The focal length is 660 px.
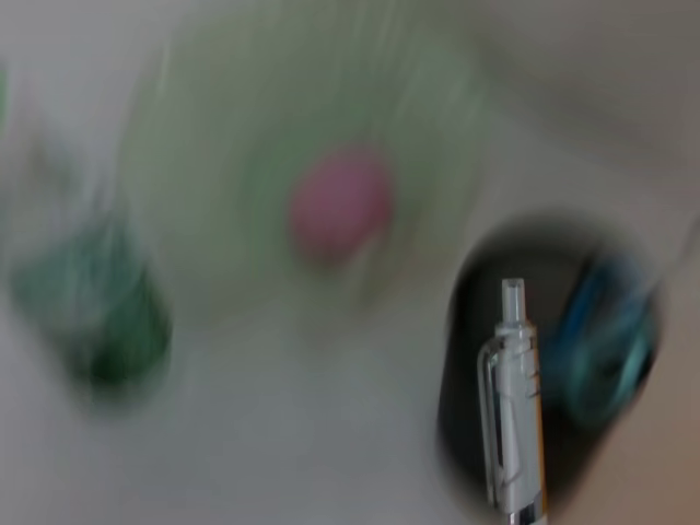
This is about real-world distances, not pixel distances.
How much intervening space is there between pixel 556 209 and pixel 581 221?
1.8 cm

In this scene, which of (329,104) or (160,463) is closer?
(160,463)

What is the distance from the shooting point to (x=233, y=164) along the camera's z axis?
0.461 m

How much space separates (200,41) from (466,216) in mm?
231

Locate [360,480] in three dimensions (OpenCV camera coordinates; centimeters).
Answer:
(0.1, 11.2, 34.4)

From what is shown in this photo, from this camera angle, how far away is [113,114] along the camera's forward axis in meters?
0.503

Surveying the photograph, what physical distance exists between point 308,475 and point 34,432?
0.155m

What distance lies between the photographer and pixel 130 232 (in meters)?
0.441

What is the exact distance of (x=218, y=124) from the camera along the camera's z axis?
45.7 centimetres

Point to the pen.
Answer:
(512, 405)

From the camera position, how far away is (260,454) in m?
0.356

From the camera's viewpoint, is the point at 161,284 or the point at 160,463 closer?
the point at 160,463

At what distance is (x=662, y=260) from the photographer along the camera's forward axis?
0.410 m

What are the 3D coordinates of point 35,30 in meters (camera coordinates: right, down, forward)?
(-0.269, -0.196, 0.559)

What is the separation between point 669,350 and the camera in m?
0.377

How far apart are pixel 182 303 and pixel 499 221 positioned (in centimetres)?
20.9

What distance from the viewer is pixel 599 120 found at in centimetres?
43.9

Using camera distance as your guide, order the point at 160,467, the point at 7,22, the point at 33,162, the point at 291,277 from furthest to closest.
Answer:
the point at 7,22 > the point at 33,162 > the point at 291,277 > the point at 160,467
